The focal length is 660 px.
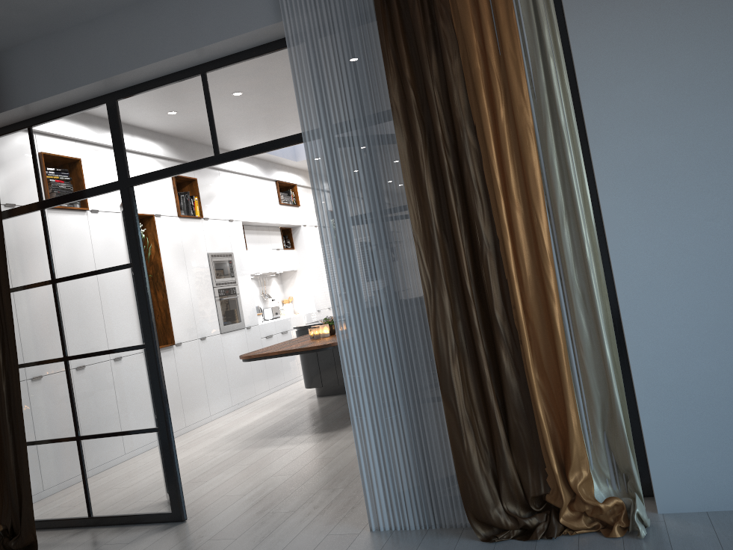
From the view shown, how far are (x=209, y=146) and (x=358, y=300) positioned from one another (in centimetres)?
138

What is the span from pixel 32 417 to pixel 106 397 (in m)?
0.63

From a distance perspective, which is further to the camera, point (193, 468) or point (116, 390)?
point (193, 468)

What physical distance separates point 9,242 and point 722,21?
4.36 m

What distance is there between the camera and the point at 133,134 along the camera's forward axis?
161 inches

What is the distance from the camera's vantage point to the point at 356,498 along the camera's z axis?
13.0ft

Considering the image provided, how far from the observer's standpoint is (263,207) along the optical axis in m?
9.75

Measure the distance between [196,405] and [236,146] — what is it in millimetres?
4332

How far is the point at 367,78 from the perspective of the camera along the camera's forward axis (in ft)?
11.0

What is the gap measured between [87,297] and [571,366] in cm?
301

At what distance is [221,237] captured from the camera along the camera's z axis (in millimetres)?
8503

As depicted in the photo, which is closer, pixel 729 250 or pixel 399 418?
pixel 729 250

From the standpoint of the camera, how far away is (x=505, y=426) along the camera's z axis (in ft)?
10.3

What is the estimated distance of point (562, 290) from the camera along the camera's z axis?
3.06 meters

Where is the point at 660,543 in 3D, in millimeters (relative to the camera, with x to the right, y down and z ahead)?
(1197, 1092, 2722)

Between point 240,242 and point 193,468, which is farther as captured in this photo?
point 240,242

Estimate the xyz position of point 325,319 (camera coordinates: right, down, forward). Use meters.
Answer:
(-0.42, 0.45, 6.75)

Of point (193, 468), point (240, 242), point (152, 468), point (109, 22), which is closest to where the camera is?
point (109, 22)

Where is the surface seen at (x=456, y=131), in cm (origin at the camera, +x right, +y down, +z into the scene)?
(43, -68, 312)

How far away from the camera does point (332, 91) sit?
3.38 m

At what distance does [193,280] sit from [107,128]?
3738 mm

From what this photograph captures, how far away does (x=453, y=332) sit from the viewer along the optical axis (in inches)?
122

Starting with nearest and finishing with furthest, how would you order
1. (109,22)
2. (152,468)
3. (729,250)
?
1. (729,250)
2. (109,22)
3. (152,468)
